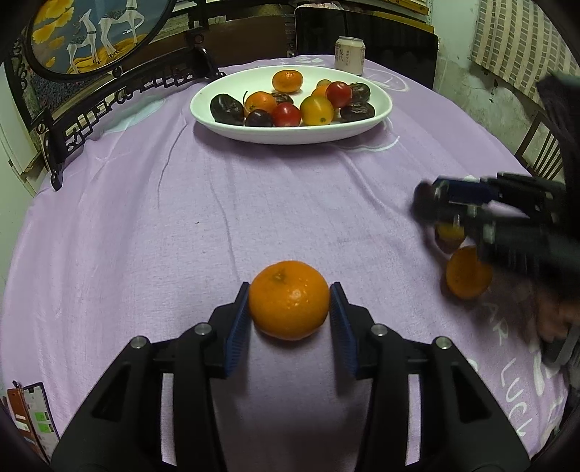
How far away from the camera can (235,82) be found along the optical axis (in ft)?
0.948

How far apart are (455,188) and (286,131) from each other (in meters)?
0.138

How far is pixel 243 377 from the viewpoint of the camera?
0.324 feet

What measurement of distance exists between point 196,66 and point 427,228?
49.7 centimetres

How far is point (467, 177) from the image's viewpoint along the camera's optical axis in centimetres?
18.5

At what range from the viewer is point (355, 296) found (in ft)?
0.414

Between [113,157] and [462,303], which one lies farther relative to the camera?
[113,157]

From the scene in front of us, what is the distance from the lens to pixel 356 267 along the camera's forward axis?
0.451ft

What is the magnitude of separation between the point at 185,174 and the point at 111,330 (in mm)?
152

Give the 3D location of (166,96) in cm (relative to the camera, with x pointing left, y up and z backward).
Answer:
(26.1, 28.3, -35.4)

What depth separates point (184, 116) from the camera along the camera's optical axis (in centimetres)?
27.1

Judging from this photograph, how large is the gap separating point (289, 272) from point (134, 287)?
0.113m

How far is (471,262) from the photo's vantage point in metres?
0.104

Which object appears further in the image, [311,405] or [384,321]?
[384,321]

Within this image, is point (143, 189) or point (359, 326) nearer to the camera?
point (359, 326)

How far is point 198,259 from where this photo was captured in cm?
14.0

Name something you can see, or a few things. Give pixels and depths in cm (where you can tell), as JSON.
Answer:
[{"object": "purple tablecloth", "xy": [181, 225], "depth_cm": 15.6}, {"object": "pale drink can", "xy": [348, 55], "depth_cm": 34.7}, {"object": "round painted deer panel", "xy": [94, 32]}, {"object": "mandarin", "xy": [289, 300], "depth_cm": 9.5}]

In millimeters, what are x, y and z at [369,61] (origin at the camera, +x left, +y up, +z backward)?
(-232, 489, -479)
